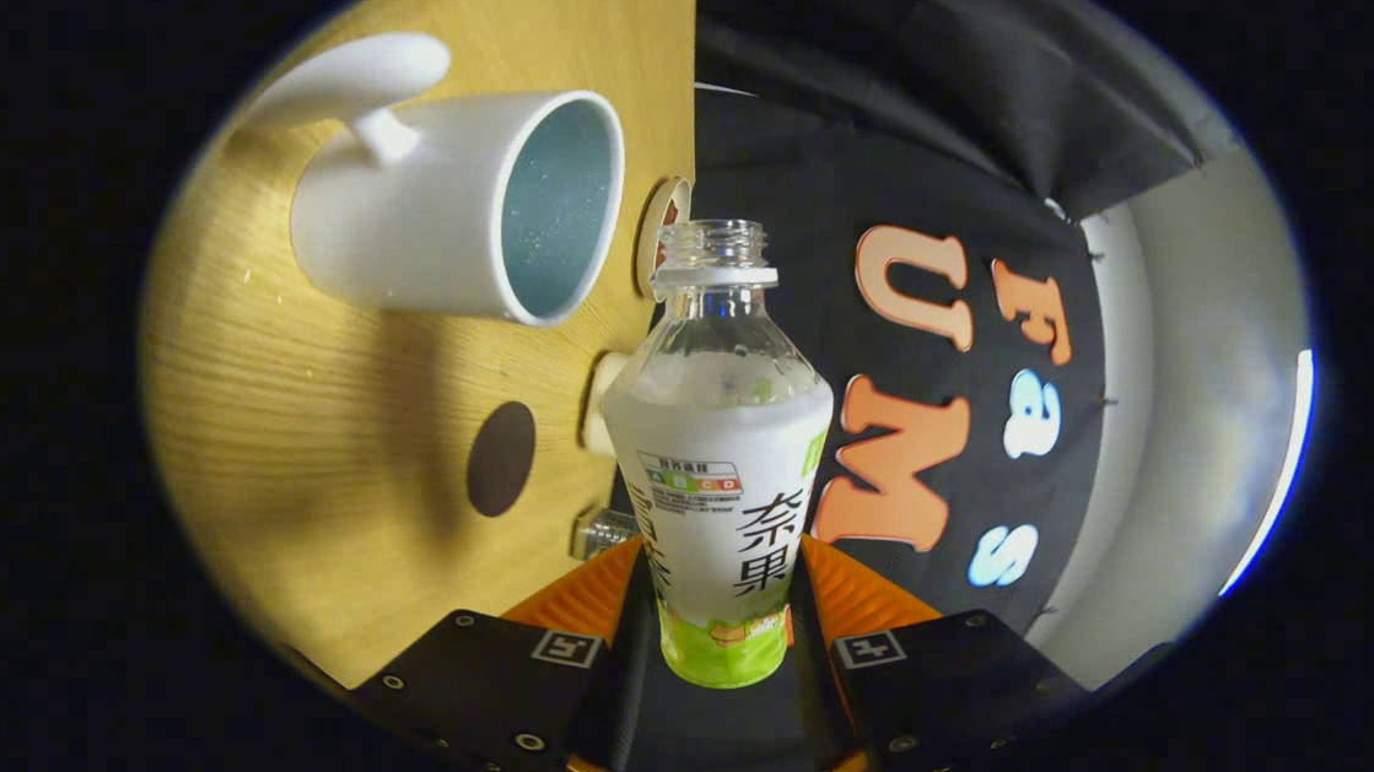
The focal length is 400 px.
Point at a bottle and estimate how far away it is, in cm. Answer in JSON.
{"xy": [718, 401], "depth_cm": 7.9}
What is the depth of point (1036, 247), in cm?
86.6
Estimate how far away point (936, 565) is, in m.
0.660
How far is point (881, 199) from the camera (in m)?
0.825
